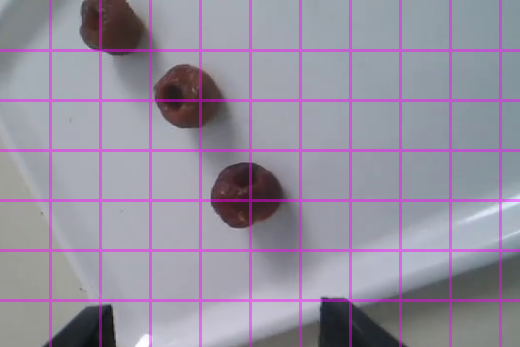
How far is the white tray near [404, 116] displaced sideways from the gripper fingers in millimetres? 65 millimeters to the right.
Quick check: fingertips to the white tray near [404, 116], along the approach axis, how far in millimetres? 64 millimeters.
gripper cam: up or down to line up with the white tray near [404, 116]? Up.
